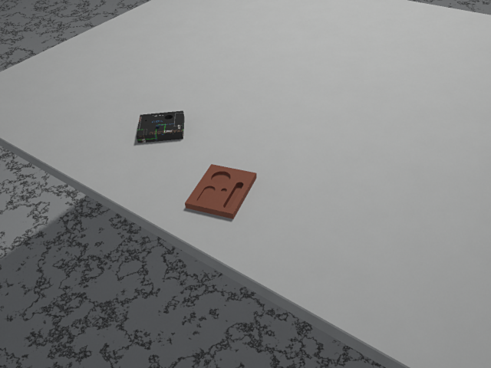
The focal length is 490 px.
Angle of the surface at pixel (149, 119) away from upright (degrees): 90
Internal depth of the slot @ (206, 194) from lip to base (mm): 4
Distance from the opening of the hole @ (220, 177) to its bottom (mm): 7
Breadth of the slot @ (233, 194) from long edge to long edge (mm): 15
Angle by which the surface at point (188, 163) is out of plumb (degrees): 90
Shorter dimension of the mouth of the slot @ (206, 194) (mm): 22
